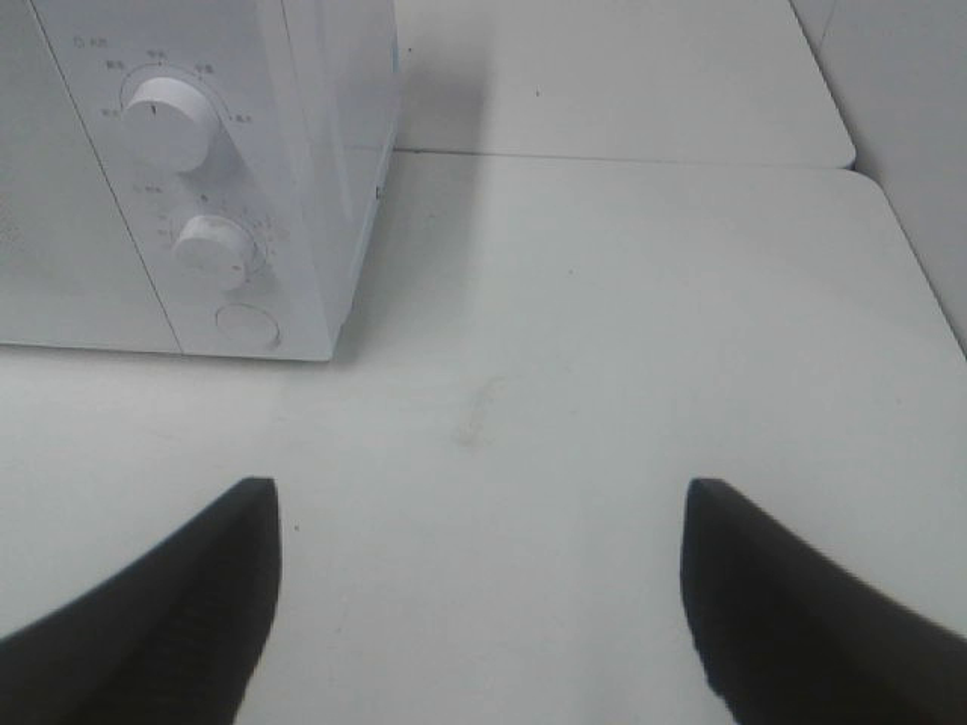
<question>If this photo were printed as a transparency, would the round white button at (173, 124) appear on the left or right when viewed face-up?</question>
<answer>left</answer>
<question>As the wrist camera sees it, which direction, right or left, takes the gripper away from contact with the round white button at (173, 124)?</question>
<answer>right</answer>
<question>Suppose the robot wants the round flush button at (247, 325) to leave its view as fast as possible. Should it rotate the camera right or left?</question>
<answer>right</answer>
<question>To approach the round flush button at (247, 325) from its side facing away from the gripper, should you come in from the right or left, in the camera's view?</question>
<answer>left</answer>
